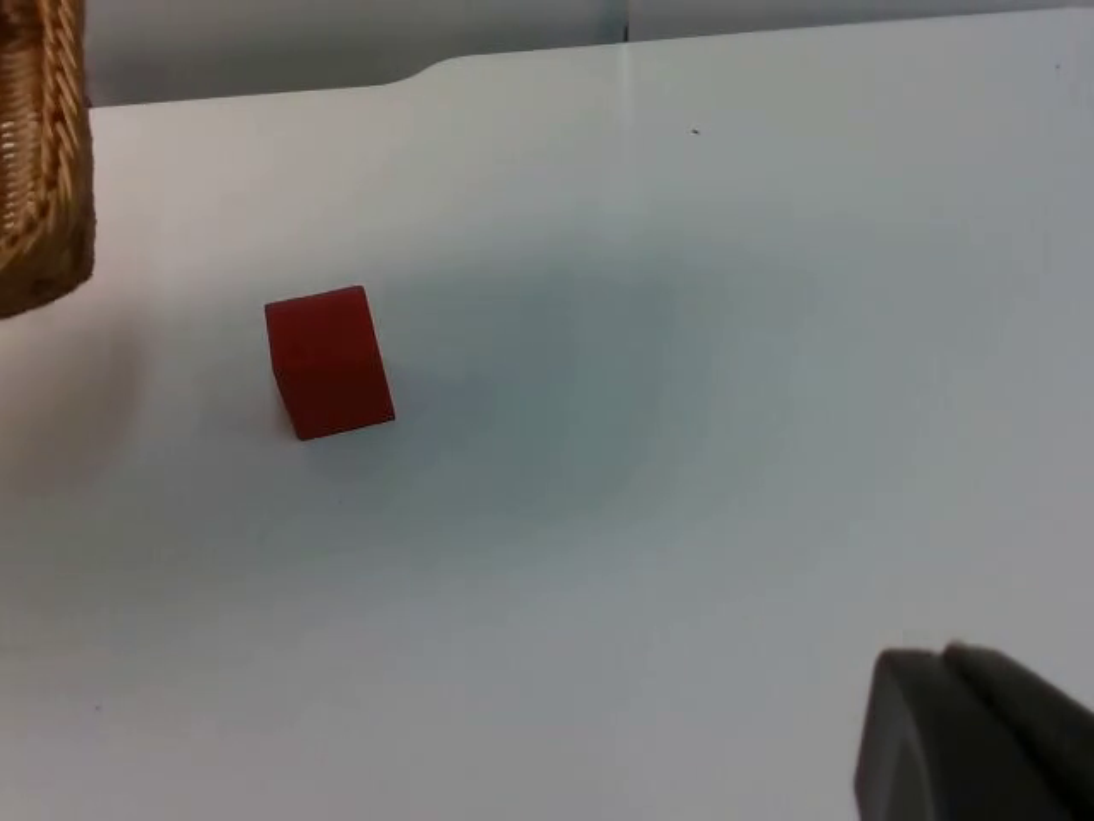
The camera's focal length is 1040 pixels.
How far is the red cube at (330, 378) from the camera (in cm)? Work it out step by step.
True size: about 6.7 cm
Endpoints: (311, 296), (343, 430)
Size in the image = sqrt((343 - 311)^2 + (430 - 296)^2) = 138 px
Distance = focal length * true size / size in the image = 1040 * 6.7 / 138 = 50.5 cm
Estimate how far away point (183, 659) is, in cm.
43.0
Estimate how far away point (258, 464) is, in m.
0.501
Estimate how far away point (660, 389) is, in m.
0.522
